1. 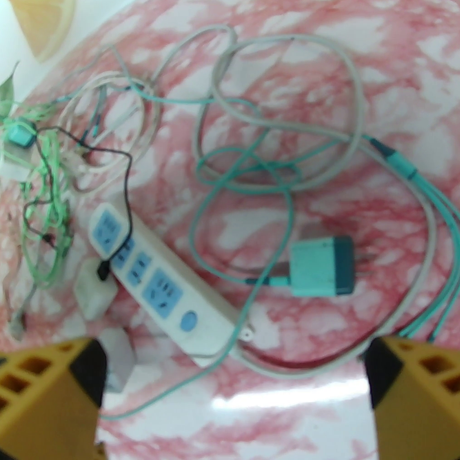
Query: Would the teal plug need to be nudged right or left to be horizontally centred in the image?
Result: Left.
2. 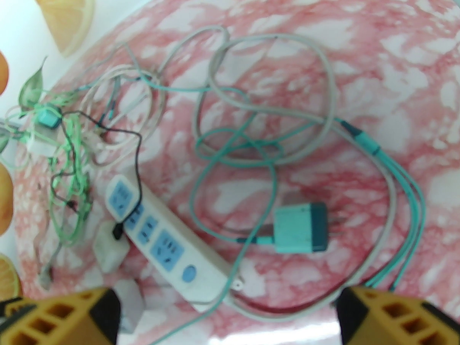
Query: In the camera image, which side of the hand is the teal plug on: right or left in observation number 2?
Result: Right.
